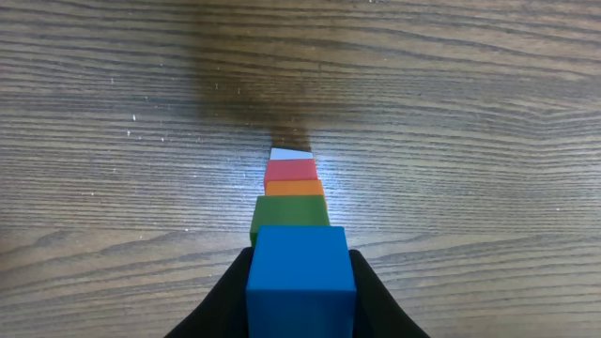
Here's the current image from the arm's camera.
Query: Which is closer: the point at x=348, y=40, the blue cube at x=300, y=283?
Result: blue cube at x=300, y=283
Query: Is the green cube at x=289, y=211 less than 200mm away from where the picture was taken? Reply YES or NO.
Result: YES
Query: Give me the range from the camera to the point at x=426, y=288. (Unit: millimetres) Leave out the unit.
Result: 238
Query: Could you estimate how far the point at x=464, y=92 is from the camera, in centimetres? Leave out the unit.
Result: 18.5
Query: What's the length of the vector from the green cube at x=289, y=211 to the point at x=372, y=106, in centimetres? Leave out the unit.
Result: 10.1
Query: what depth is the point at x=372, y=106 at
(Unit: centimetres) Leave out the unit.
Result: 18.6
